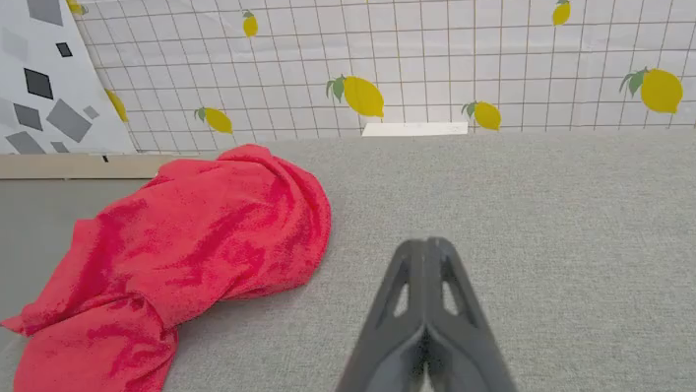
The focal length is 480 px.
The spot at pixel (236,59) lies at roughly 1068 mm from the camera.
The z-distance from the camera to the spot at pixel (611,277) is 296 mm.
In camera coordinates, the spot at pixel (575,278) has a depth of 299 mm.
Comparing the spot at pixel (81,349) and the spot at pixel (600,88), the more distant object is the spot at pixel (600,88).
The spot at pixel (531,0) appears at a camera distance of 872 mm.
The actual distance between the spot at pixel (81,349) and the spot at pixel (575,278) is close to 315 mm.
The spot at pixel (630,100) lies at roughly 926 mm from the camera.
